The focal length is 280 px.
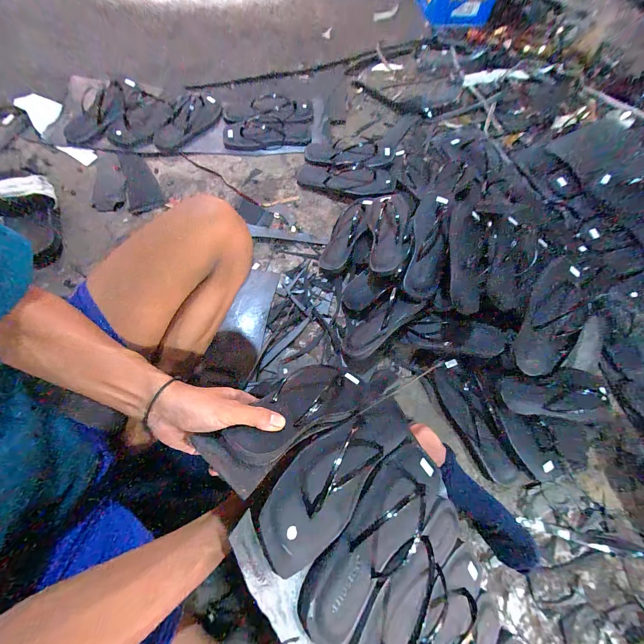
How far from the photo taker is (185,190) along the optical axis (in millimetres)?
707

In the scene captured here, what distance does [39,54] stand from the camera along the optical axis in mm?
869

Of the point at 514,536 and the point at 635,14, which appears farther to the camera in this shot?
the point at 635,14

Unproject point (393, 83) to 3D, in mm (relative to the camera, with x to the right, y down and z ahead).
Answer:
(235, -787, 912)

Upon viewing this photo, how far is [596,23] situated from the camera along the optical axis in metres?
1.010

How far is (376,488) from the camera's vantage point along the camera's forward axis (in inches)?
14.41

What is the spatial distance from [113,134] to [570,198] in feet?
3.862

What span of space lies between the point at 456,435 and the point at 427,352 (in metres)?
0.163

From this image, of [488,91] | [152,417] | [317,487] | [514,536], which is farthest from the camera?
[488,91]

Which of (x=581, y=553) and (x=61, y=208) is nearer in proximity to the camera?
(x=581, y=553)

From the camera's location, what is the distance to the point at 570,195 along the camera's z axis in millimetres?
700

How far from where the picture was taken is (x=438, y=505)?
0.406 m

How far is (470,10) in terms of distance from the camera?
0.951m

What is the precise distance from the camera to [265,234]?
678mm

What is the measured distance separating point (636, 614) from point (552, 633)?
0.505 ft

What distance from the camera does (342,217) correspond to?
0.690 m

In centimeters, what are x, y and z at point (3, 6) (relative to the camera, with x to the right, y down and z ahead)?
(-100.4, -99.5, 86.9)

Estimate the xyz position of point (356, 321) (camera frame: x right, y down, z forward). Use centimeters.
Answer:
(7.4, -0.2, 59.5)

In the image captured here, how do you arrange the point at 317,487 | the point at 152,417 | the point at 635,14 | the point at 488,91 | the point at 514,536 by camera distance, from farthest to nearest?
the point at 635,14, the point at 488,91, the point at 514,536, the point at 317,487, the point at 152,417

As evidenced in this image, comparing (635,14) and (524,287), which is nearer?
(524,287)

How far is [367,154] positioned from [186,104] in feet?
1.724

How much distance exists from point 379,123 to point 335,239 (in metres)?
0.501

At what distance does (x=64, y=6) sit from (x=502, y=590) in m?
1.910
